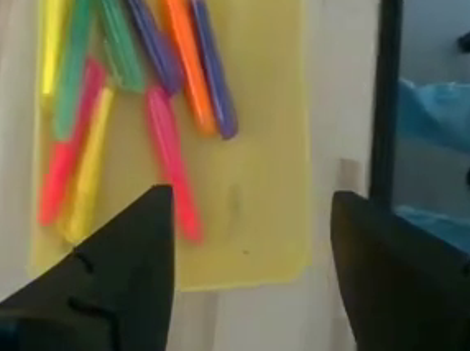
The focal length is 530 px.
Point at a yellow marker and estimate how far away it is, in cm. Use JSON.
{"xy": [78, 222], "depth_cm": 26.6}
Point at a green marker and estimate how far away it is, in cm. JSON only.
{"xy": [125, 63], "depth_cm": 28.4}
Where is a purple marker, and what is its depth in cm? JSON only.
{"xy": [198, 0], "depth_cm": 30.4}
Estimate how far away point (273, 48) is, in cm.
32.7
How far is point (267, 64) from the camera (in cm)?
32.4
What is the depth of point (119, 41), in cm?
28.4
